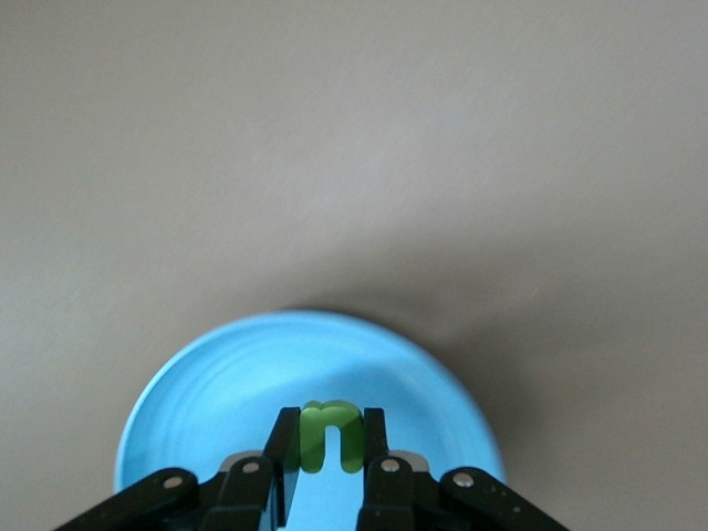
In three-dimensional space, how far apart are pixel (x=548, y=246) and the blue plate at pixel (x=211, y=387)? Tell me briefly.
roughly 190 mm
So is the blue plate at pixel (x=211, y=387) further from the camera than 300 mm, would you say?
no
From the camera, how far is pixel (x=663, y=397)? Tell me briefly.
Somewhere near 217 mm.
How far is pixel (x=548, y=246) from me, looking through this camera? Tell me briefly.
213 mm from the camera.
depth of pixel (x=361, y=313)
Tell me briefly.
About 226 mm from the camera.
